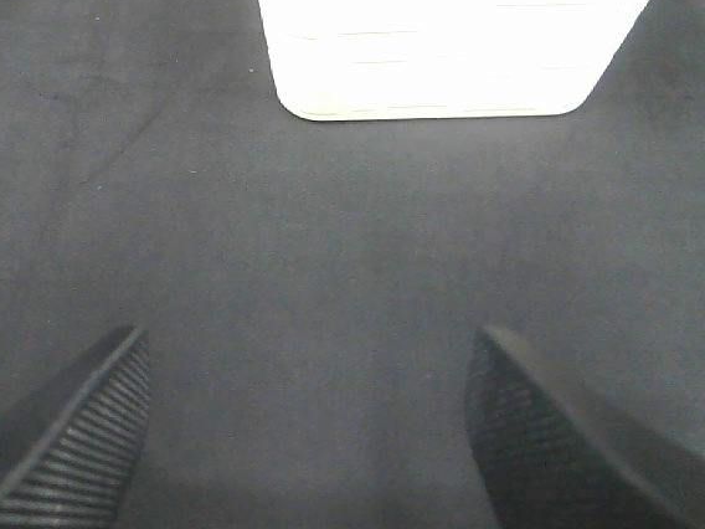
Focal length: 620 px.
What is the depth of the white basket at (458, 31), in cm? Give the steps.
Physical span ~ 21.2 cm
Opposite edges: (263, 27), (632, 27)
Apparent span = 632 - 263 = 369 px
Depth = focal length * physical span / apparent span = 620 * 21.2 / 369 = 35.6 cm
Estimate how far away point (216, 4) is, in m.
0.49
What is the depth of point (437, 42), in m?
0.36
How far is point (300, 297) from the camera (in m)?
0.36
